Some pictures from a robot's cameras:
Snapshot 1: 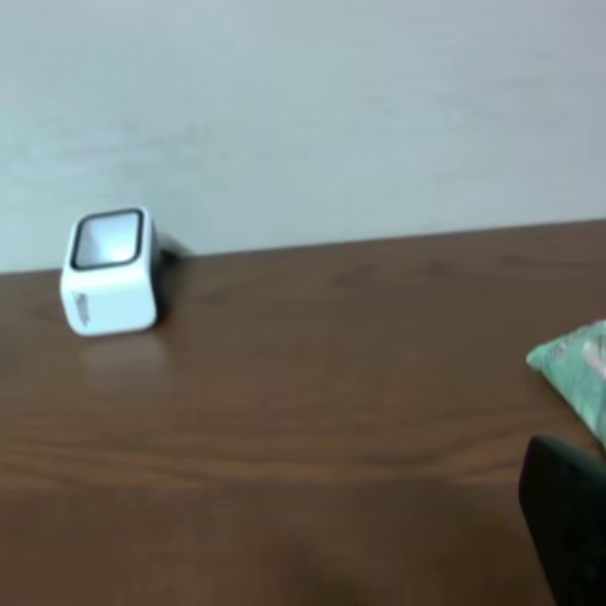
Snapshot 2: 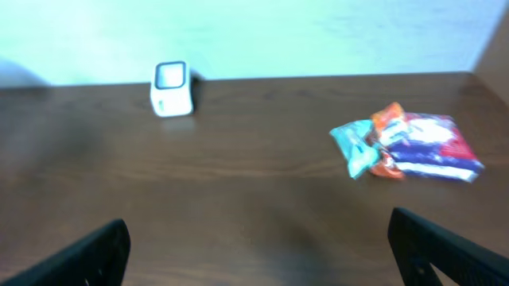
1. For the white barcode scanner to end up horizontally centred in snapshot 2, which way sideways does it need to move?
right
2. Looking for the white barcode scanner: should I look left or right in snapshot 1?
left
